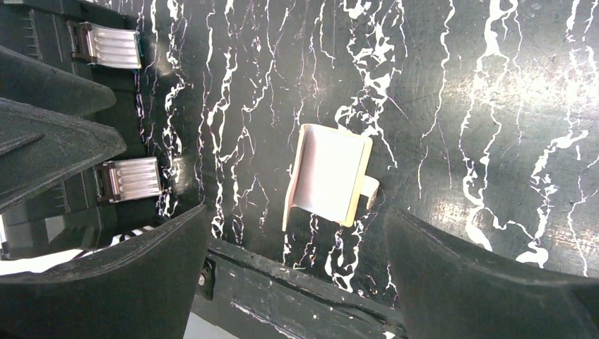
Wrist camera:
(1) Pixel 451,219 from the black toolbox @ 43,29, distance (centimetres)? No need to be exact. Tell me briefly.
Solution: Best guess: 59 cm.
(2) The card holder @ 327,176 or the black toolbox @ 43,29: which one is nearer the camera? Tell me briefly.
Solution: Looks like the card holder.
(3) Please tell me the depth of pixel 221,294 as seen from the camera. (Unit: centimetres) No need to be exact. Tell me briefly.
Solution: Depth: 49 cm.
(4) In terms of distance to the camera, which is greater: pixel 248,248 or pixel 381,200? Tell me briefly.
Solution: Farther: pixel 248,248
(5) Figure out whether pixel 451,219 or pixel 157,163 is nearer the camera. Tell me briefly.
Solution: Pixel 451,219, it seems.
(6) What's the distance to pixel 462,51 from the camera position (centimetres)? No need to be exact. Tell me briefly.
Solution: About 27 cm.
